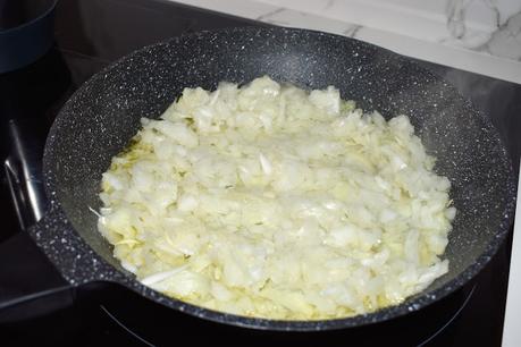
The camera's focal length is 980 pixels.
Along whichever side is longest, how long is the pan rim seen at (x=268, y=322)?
Around 24.5 cm.
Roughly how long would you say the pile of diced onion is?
Around 23.1 cm.
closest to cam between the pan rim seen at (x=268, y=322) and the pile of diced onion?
The pan rim.
